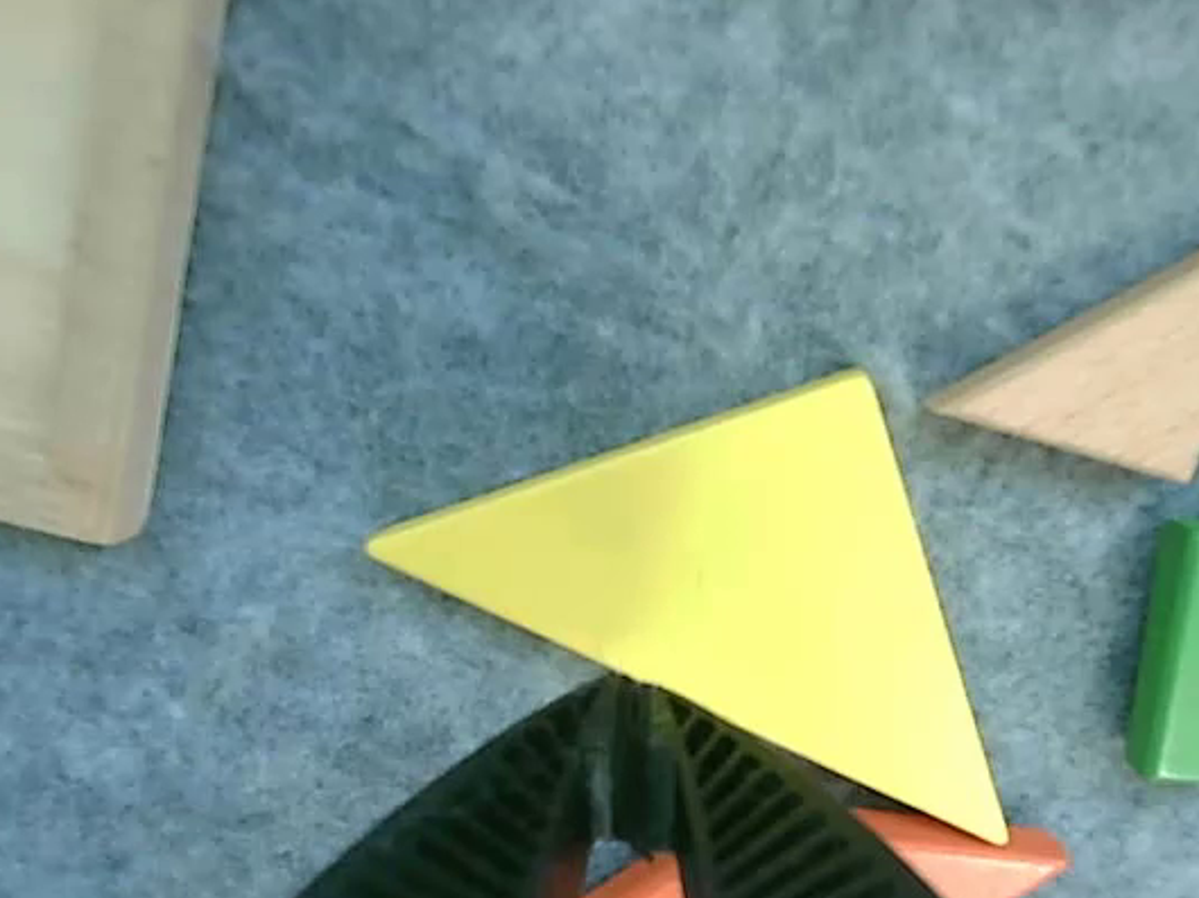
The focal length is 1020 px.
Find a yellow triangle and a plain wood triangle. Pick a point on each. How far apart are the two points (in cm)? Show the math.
Yellow triangle: at (722, 562), depth: about 13.1 cm
Plain wood triangle: at (1130, 369), depth: about 12.5 cm
Offset in the image plane: about 5.5 cm
Depth offset = 13.1 - 12.5 = 0.6 cm
Straight-line distance = sqrt(offset in the image plane^2 + depth offset^2) = sqrt(5.5^2 + 0.6^2) = 5.5 cm
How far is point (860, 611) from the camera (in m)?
0.133
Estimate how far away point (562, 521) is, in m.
0.130
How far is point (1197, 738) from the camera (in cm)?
13.6
